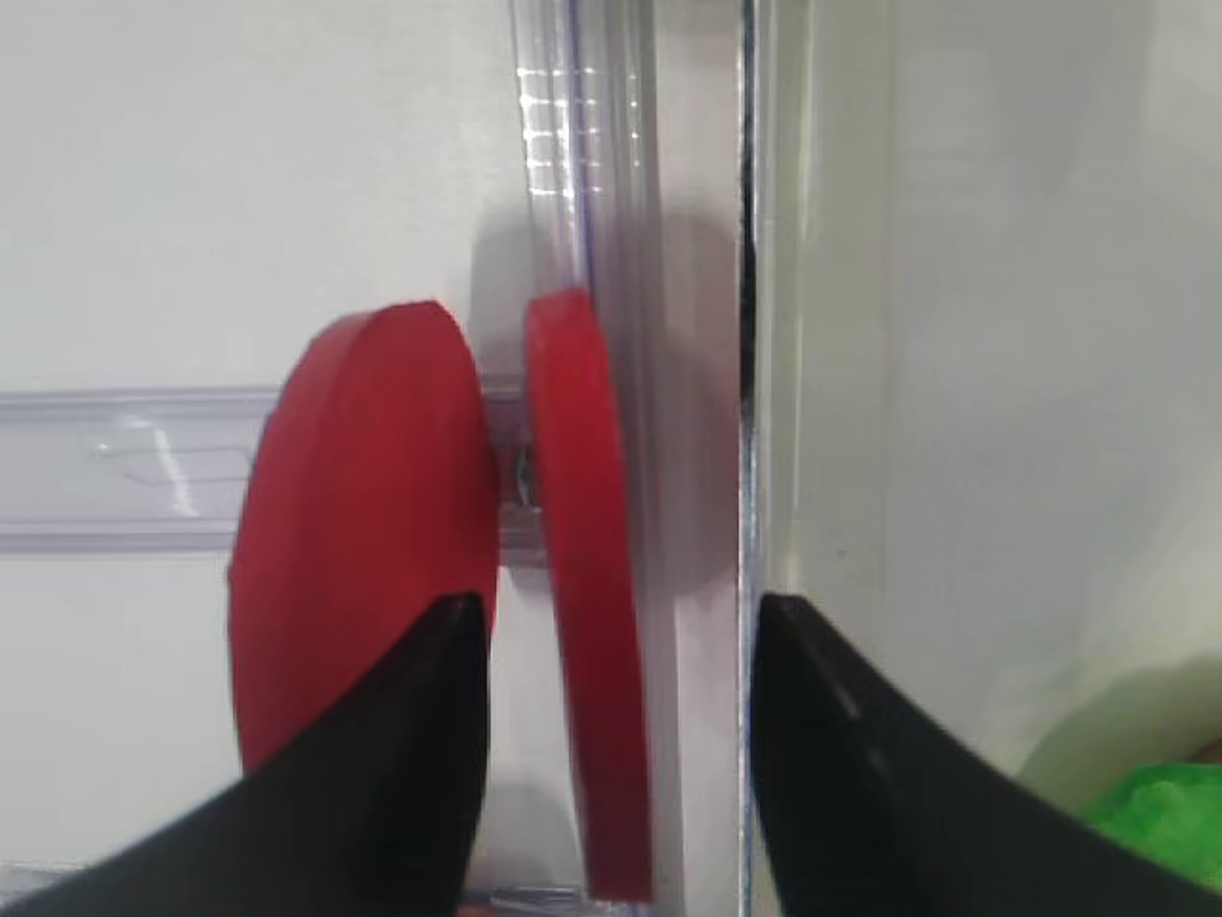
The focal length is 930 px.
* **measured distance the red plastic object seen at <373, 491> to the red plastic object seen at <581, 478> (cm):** 3.1
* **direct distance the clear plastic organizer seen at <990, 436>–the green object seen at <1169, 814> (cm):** 7.5
